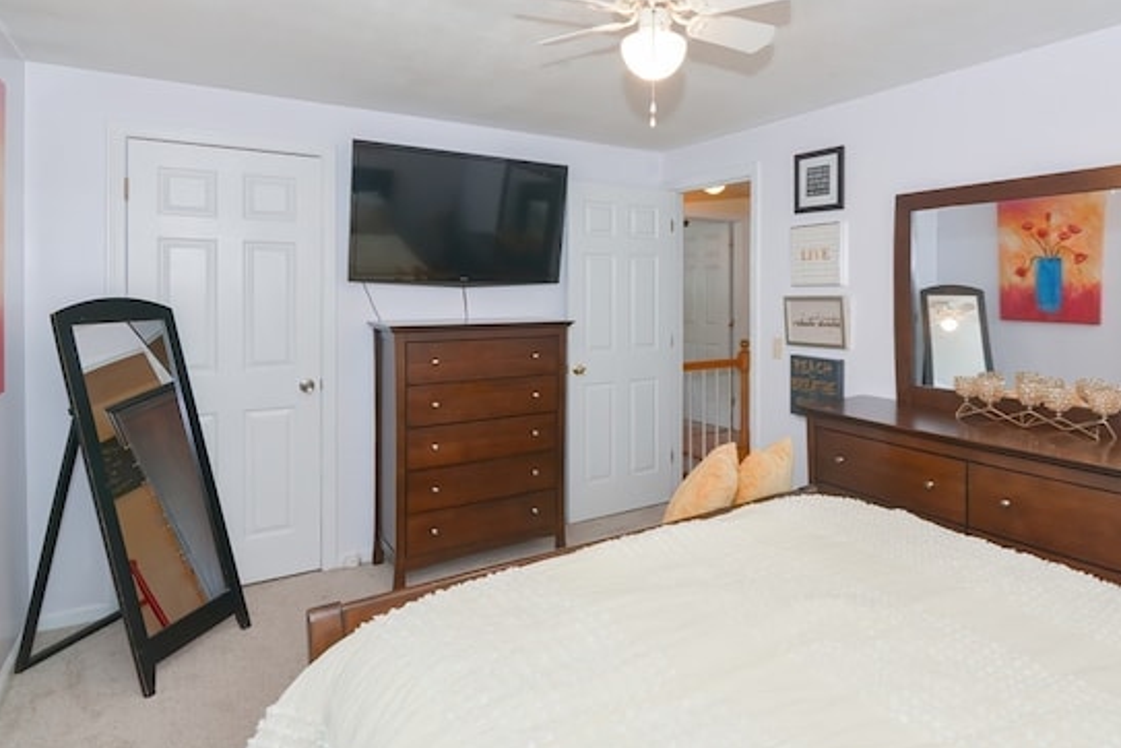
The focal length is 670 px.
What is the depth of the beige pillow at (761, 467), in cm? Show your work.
Edge pixels: (788, 438), (736, 503)
Real size: about 29.3 cm
Apparent size = sqrt((788 - 736)^2 + (503 - 438)^2) = 83 px
Distance from the camera = focal length * real size / apparent size = 670 * 29.3 / 83 = 236.5 cm
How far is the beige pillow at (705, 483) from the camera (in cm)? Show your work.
Edge pixels: (737, 446), (663, 523)
Real size: about 36.0 cm
Apparent size = sqrt((737 - 663)^2 + (523 - 446)^2) = 107 px
Distance from the camera = focal length * real size / apparent size = 670 * 36.0 / 107 = 225.4 cm
